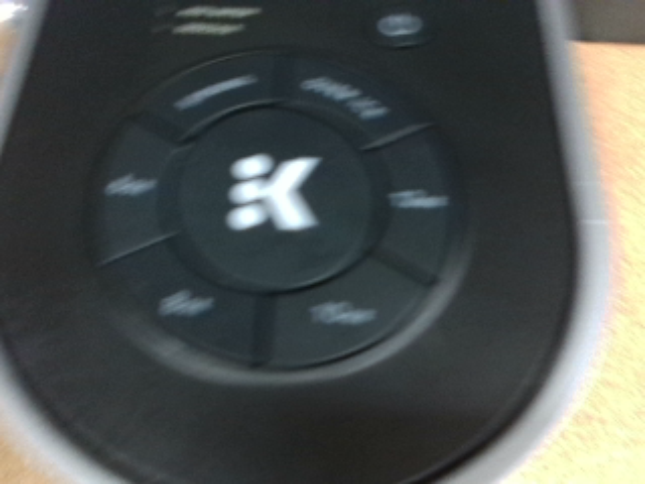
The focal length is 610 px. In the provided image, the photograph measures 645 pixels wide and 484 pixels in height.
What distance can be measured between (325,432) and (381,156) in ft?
0.17

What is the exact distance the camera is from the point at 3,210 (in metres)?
0.11

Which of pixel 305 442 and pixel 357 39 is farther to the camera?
pixel 357 39

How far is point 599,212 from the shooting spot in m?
0.11

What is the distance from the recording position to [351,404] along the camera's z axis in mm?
97

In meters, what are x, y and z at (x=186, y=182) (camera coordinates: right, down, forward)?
(-0.027, -0.011, 0.114)

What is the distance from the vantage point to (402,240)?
10.8 cm

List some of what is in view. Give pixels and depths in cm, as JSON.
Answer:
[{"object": "round button panel", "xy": [273, 212], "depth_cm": 11.1}]

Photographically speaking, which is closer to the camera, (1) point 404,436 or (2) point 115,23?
(1) point 404,436

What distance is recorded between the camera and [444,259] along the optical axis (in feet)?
0.35

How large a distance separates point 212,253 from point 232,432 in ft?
0.10

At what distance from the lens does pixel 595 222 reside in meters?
0.11

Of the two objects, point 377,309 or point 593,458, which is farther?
point 593,458

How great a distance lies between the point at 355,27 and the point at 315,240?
0.05m

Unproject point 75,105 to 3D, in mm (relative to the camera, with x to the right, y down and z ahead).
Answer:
(-51, -27, 123)

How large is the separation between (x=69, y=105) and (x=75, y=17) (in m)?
0.02

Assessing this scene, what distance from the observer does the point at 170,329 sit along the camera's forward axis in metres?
0.10

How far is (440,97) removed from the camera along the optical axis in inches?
4.77
